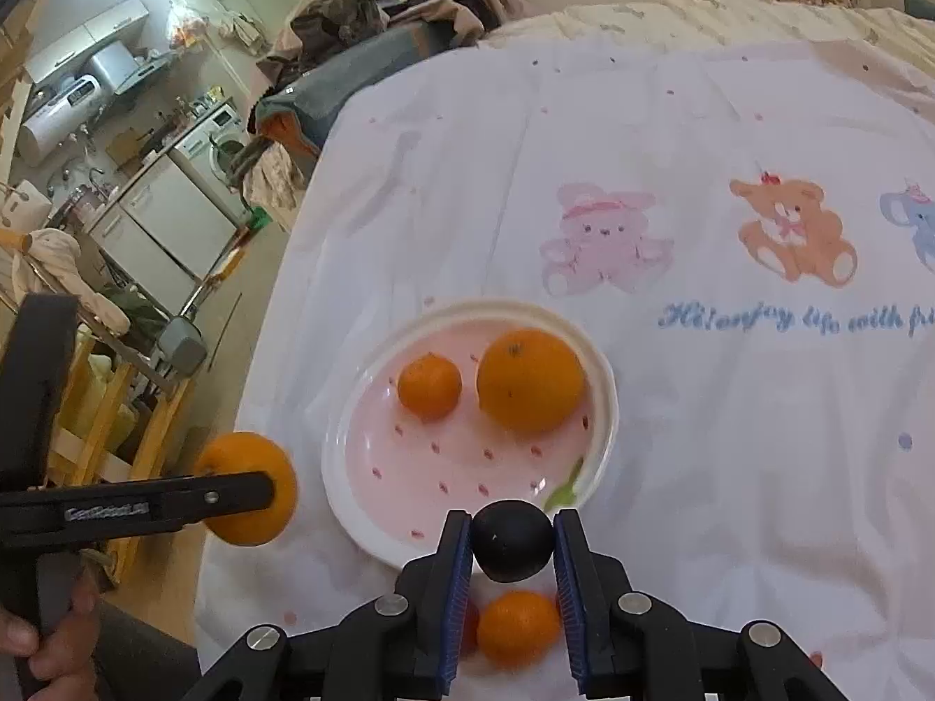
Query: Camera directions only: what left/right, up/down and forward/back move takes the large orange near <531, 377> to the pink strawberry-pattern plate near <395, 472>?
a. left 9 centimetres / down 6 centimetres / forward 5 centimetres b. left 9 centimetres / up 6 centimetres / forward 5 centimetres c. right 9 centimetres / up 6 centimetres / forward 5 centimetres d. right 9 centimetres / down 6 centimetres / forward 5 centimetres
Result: a.
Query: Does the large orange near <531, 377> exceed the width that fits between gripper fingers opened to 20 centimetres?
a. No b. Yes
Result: a.
